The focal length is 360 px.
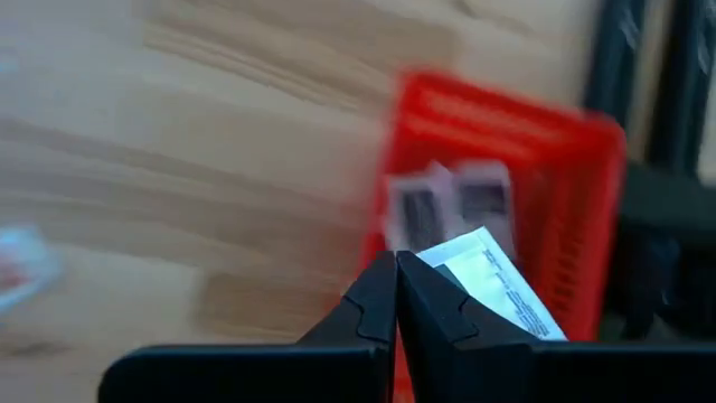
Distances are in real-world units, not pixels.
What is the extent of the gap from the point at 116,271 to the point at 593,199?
0.246 m

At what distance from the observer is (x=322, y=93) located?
214 millimetres

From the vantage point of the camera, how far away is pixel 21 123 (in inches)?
7.07

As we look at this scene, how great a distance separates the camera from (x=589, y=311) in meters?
0.177

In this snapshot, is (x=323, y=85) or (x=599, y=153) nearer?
(x=599, y=153)

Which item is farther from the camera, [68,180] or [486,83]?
[486,83]

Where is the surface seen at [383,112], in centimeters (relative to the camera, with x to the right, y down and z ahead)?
(1.1, -5.5, 22.2)

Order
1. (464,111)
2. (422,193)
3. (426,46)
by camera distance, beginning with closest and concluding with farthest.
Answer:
(464,111)
(422,193)
(426,46)

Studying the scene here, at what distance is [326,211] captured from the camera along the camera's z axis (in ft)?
0.703

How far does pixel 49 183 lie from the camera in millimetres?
182

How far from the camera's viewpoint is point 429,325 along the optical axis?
6.8 centimetres

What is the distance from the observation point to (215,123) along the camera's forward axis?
200mm

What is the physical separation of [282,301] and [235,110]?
112mm

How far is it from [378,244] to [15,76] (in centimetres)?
20.1

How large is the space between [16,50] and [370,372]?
244mm

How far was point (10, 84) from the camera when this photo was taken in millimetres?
179

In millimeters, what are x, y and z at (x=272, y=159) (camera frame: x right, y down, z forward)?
(-53, -24, 207)
